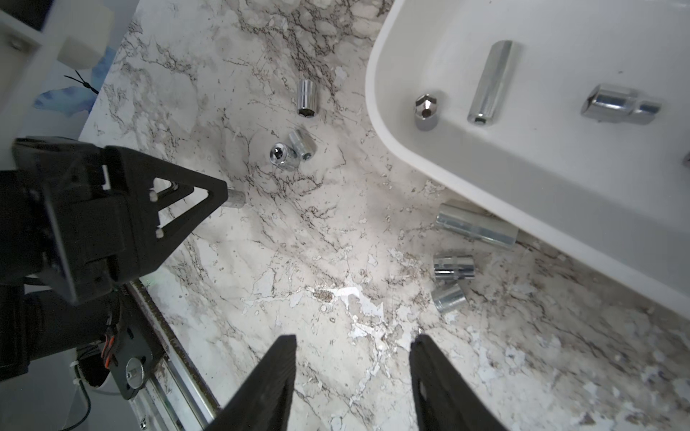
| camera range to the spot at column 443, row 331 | 17.1 cm. |
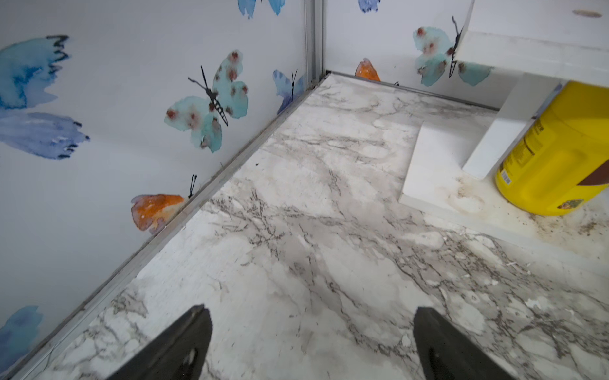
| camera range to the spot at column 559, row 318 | 17.8 cm. |
